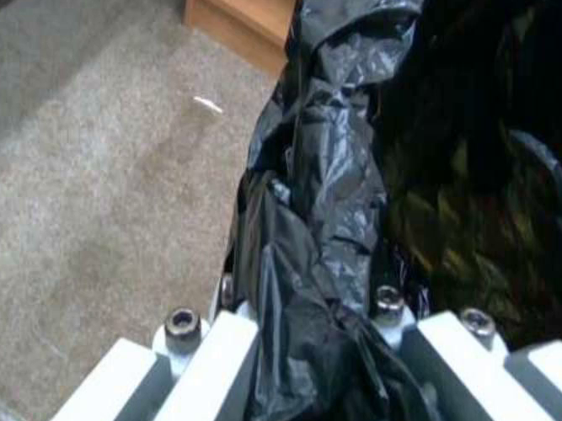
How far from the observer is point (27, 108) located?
53.3 cm

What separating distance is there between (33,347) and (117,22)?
0.440 meters

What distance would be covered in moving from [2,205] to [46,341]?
5.63 inches

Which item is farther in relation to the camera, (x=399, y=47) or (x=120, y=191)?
(x=120, y=191)

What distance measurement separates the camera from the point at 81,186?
19.82 inches

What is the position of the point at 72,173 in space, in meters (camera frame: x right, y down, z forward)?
(-0.267, -0.036, 0.508)

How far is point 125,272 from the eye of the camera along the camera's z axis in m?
0.471

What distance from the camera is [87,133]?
1.791 ft

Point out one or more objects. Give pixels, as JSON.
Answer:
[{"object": "black bag liner", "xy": [330, 178]}]

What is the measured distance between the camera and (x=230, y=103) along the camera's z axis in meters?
0.670

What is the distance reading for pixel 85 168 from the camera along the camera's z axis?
0.518 m

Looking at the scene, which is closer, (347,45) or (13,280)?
(347,45)

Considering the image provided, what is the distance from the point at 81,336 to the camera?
421mm

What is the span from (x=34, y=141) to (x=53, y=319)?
19.8cm

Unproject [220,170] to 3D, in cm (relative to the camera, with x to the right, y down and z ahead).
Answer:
(-9.0, -4.4, 59.4)

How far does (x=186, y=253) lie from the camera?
51.2 centimetres

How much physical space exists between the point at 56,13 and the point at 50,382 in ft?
1.522

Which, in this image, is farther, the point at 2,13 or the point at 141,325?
the point at 2,13
